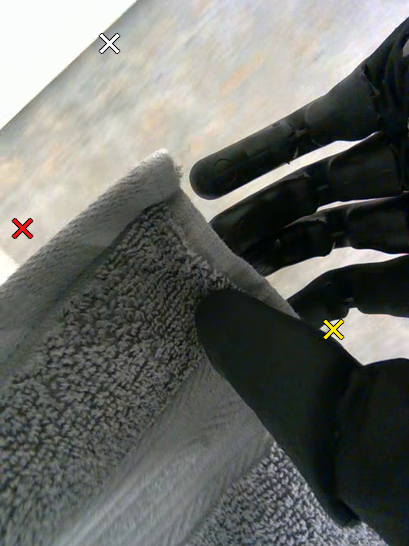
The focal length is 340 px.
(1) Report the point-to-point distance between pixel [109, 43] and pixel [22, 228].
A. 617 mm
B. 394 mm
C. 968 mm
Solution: B.
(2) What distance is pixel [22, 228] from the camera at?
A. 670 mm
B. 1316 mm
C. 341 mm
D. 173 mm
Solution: A.
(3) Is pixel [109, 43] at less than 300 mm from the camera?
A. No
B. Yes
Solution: A.
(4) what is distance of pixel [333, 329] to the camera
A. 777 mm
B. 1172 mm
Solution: A.
